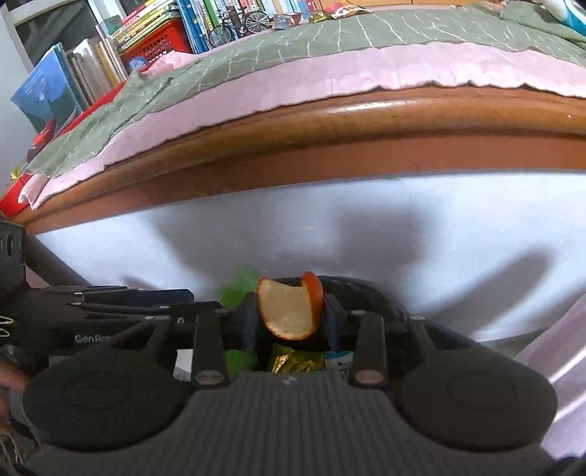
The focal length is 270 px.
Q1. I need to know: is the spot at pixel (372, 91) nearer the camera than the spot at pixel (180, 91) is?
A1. Yes.

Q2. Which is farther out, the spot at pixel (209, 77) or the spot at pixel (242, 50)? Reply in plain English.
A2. The spot at pixel (242, 50) is more distant.

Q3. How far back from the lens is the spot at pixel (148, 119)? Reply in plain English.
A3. I'd estimate 24.0 centimeters.

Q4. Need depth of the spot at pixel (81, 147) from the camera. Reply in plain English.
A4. Roughly 30.5 centimeters.

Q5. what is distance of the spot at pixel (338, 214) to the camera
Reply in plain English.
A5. Roughly 25.8 centimeters from the viewpoint.

